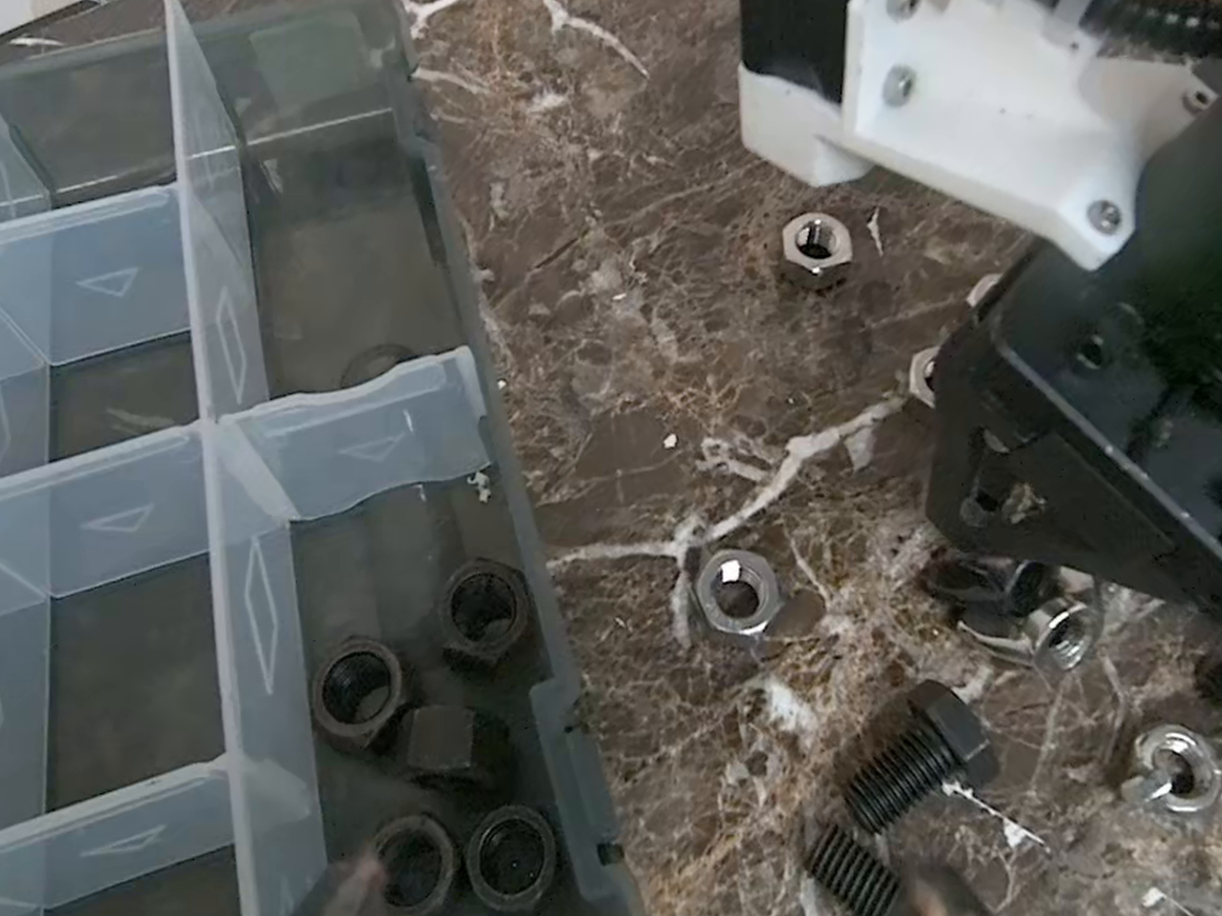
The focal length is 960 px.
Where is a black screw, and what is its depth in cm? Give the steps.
Location: (938, 749)
Opposite edges: (844, 783), (980, 720)
Apparent size = sqrt((980 - 844)**2 + (783 - 720)**2) = 150 px
True size ~ 3.4 cm
Depth = focal length * true size / apparent size = 960 * 3.4 / 150 = 21.8 cm
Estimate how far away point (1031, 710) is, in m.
0.242
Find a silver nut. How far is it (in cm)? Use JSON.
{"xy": [813, 237], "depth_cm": 31.4}
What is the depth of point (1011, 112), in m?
0.187
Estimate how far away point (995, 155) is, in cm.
18.1
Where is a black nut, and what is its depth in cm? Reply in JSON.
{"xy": [356, 683], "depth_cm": 23.7}
